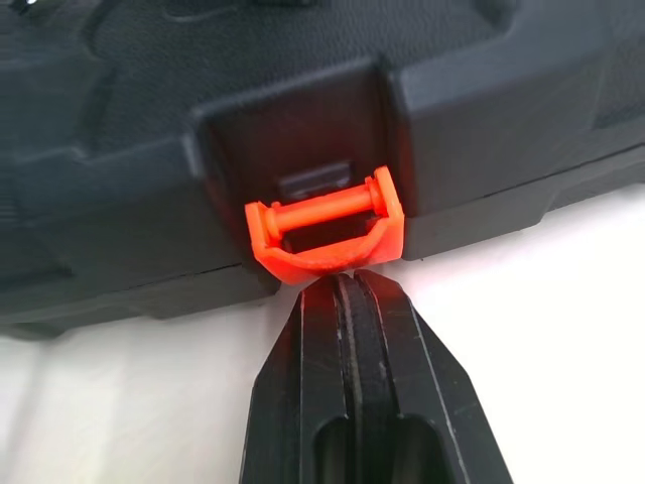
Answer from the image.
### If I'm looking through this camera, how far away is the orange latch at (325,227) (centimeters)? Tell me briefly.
Measured from the camera, the orange latch at (325,227) is 7.6 centimeters away.

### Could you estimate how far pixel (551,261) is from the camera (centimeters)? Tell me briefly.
Pixel (551,261) appears at a camera distance of 10.6 centimeters.

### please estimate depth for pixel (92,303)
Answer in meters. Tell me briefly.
The distance from the camera to pixel (92,303) is 0.090 meters.

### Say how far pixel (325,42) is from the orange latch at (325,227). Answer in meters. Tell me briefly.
The actual distance between pixel (325,42) and the orange latch at (325,227) is close to 0.032 meters.

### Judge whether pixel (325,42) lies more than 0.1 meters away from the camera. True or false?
false

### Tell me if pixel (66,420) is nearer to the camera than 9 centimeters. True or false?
false

